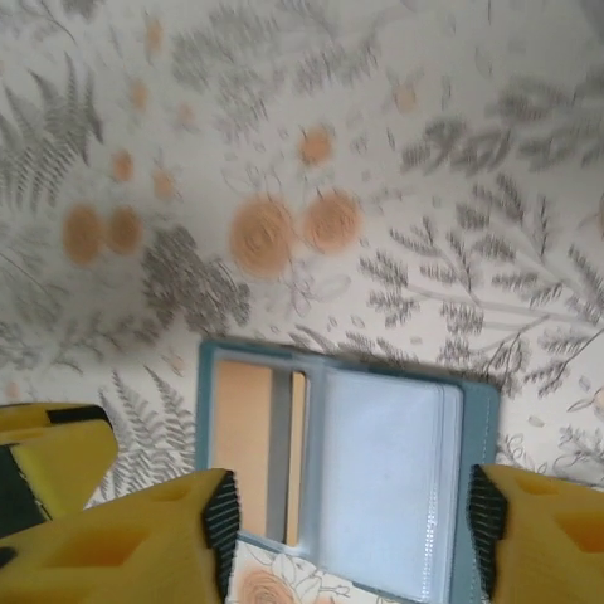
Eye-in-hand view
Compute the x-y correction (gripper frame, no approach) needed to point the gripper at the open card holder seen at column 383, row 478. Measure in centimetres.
1.5 centimetres to the right and 8.9 centimetres down
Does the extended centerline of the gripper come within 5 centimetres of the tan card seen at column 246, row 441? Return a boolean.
false
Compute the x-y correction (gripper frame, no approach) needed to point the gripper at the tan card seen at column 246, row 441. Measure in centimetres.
5.2 centimetres to the left and 9.7 centimetres down
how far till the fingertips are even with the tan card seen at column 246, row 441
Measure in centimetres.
approximately 12.6 centimetres
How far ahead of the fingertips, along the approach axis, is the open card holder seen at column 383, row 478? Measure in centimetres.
approximately 9.2 centimetres
